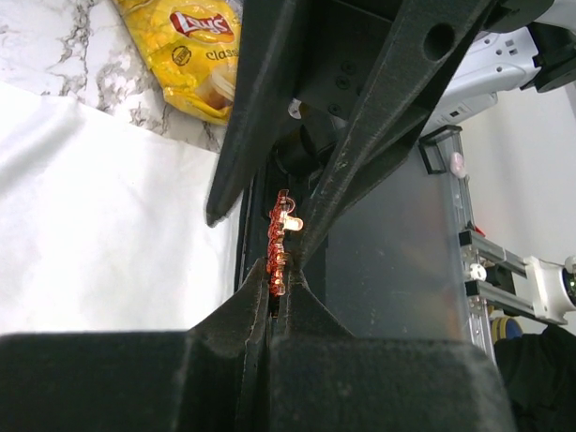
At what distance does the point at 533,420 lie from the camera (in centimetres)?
77.6

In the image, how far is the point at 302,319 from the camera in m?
0.09

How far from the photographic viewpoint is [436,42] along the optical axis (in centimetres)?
10.3

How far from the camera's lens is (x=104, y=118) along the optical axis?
38.0 centimetres

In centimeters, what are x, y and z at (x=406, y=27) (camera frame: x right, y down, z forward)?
(3.3, -5.2, 10.1)

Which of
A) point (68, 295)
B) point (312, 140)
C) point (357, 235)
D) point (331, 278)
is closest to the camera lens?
point (68, 295)

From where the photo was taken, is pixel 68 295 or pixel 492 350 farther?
pixel 492 350

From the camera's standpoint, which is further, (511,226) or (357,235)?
(511,226)

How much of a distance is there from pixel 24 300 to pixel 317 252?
0.34 m

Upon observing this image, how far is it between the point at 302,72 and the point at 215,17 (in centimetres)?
39.0

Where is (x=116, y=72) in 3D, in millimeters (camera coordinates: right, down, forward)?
(-191, -160, 412)

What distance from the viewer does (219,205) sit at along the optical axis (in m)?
0.12

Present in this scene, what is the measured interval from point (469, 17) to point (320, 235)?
3.00 inches

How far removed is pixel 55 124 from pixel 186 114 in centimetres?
14.6

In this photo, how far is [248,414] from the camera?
2.49 inches

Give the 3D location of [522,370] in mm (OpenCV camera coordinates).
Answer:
(522, 345, 795)

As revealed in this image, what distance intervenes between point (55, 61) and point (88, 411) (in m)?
0.44

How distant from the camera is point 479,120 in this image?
2.35 m

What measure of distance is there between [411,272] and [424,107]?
546 millimetres

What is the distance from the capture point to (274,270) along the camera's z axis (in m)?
0.12

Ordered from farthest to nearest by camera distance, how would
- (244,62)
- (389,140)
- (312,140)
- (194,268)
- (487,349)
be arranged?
(487,349)
(312,140)
(194,268)
(389,140)
(244,62)

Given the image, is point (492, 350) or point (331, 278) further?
point (492, 350)

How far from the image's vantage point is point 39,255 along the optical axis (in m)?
0.31
